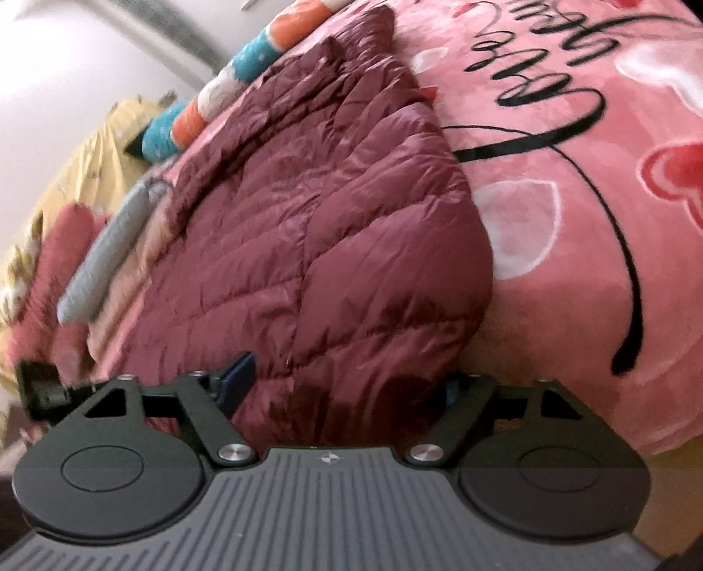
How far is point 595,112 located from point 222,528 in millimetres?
232

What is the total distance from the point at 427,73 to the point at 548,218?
22.0cm

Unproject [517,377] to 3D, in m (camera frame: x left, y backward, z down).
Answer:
(-0.067, -0.115, 0.037)

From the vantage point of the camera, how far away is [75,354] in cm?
63.7

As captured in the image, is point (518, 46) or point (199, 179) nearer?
point (518, 46)

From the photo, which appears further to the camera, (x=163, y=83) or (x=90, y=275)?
(x=163, y=83)

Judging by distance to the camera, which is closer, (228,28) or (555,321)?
(555,321)

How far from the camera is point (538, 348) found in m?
0.114

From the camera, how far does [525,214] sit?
0.141 metres

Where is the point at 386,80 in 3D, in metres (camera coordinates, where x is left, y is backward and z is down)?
(-0.028, -0.229, -0.169)

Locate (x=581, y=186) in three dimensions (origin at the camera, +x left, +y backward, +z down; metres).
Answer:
(-0.111, -0.124, -0.048)

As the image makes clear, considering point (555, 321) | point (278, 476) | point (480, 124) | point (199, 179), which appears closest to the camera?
point (278, 476)

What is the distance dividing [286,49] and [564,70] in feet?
3.142

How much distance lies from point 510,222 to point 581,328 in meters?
0.064

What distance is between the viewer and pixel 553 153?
0.141 m

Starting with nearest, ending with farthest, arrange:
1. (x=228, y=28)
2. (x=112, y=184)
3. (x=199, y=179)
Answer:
1. (x=199, y=179)
2. (x=112, y=184)
3. (x=228, y=28)

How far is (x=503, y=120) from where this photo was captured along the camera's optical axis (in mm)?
176

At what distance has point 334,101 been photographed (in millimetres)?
286

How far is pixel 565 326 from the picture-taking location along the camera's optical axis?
109mm

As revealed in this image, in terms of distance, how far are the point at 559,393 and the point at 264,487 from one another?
0.077 m

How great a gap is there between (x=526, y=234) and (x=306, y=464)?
0.442 feet

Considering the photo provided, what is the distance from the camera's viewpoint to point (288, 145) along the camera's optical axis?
0.989ft

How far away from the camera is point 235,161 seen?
1.266ft
